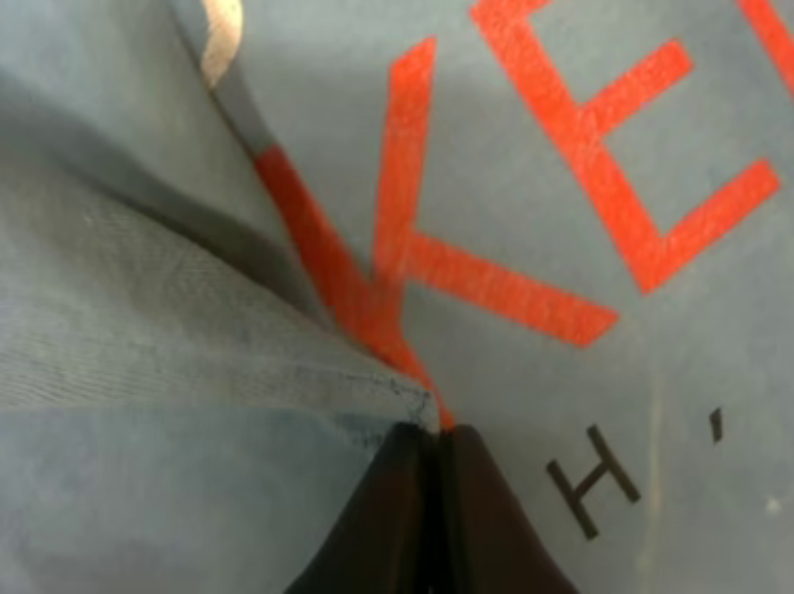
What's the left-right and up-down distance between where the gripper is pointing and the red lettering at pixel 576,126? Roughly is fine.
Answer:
right: 2 centimetres, up: 4 centimetres
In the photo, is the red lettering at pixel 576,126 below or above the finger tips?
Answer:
above
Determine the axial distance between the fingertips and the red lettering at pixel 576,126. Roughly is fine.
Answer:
4 centimetres
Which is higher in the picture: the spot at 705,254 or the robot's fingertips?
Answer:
the spot at 705,254
